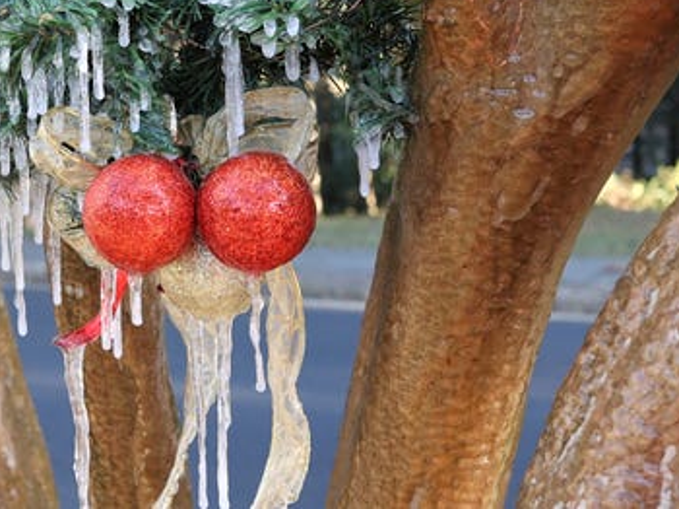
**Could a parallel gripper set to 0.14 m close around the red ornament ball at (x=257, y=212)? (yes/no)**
yes

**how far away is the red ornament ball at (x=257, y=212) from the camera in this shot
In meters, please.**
1.077 m

